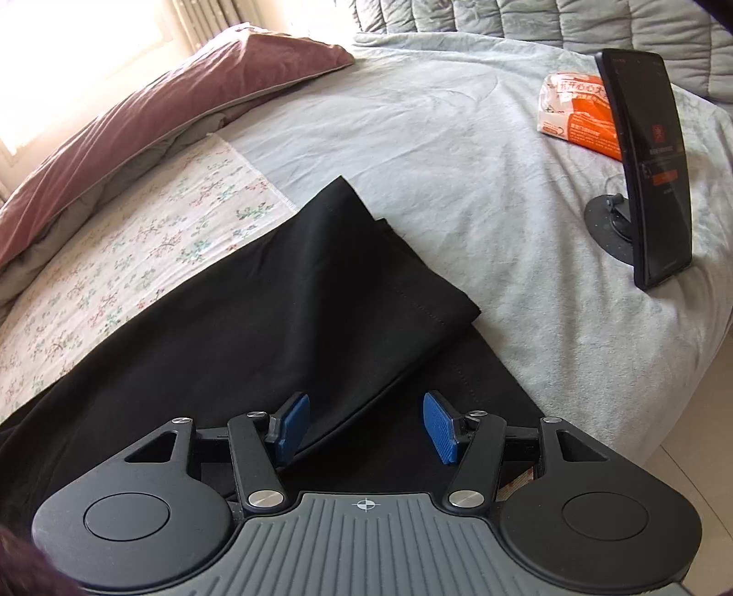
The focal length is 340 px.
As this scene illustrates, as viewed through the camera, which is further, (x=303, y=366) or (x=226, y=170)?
(x=226, y=170)

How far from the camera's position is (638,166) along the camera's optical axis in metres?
0.147

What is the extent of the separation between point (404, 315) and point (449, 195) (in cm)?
13.9

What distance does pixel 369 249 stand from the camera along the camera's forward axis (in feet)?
0.795

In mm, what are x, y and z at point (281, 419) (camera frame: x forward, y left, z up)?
(101, 27, -31)

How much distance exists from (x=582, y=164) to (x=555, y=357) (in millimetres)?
233

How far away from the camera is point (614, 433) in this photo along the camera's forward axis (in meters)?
0.140

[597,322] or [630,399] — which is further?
[597,322]

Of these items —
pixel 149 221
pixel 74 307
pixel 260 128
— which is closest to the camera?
pixel 74 307

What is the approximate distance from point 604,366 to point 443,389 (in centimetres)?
9.9

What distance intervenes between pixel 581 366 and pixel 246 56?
860mm

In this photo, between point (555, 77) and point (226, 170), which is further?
point (226, 170)

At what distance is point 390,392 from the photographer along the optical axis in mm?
162

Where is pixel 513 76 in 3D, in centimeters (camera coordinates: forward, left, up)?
(44.2, -25.0, 42.0)

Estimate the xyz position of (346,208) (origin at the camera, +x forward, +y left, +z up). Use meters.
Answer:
(0.260, 0.018, 0.087)

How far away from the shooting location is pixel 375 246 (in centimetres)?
24.5

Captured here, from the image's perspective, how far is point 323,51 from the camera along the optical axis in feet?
2.128

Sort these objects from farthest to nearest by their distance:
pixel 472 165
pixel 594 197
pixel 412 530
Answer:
pixel 472 165 → pixel 594 197 → pixel 412 530

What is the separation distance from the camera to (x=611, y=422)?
0.470 ft

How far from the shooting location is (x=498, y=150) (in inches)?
12.27

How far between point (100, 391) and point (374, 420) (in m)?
0.256

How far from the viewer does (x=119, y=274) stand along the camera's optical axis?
1.182 ft

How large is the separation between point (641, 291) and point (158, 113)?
84.8 cm
